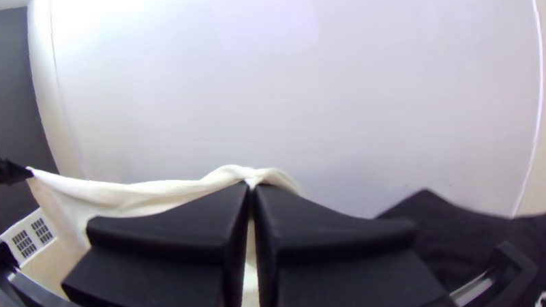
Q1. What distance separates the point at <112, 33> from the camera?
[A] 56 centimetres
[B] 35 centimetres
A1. A

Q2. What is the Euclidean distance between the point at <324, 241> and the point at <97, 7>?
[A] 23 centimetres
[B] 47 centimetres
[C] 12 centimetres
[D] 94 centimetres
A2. D

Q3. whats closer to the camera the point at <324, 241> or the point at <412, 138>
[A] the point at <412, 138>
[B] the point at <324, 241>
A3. B

